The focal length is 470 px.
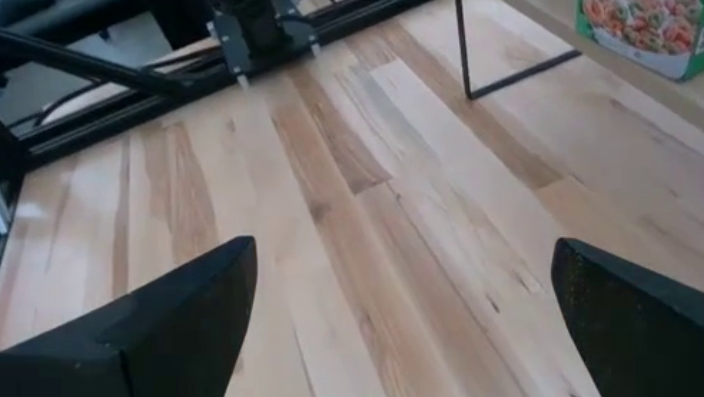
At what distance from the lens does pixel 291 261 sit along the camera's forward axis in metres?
0.41

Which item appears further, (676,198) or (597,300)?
(676,198)

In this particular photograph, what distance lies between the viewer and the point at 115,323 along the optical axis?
0.216ft

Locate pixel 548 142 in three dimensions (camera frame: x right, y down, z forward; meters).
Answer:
(0.181, -0.052, 0.418)

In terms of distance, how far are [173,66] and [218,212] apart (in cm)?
35.2

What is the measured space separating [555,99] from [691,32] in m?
0.26

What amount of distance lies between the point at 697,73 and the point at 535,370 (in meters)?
0.19

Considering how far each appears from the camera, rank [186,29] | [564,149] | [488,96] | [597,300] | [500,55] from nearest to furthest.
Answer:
[597,300] → [564,149] → [488,96] → [500,55] → [186,29]

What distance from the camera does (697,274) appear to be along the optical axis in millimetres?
305

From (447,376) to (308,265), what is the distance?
14.7cm

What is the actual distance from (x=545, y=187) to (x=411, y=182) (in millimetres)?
117

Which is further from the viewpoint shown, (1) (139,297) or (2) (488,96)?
(2) (488,96)

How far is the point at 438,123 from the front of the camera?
0.47 meters

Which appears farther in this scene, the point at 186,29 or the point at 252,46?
the point at 186,29

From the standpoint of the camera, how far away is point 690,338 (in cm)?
6.6

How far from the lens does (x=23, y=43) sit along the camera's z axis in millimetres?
525

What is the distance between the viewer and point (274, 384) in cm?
33.5

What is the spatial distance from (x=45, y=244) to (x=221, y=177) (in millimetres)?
203

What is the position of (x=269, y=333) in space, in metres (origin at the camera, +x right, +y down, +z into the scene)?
(-0.063, 0.103, 0.363)

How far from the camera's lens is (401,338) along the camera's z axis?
0.33m

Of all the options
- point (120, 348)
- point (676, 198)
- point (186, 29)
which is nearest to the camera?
point (120, 348)

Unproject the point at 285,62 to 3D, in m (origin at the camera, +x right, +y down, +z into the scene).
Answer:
(-0.092, -0.188, 0.635)

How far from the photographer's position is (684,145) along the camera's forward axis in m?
0.38
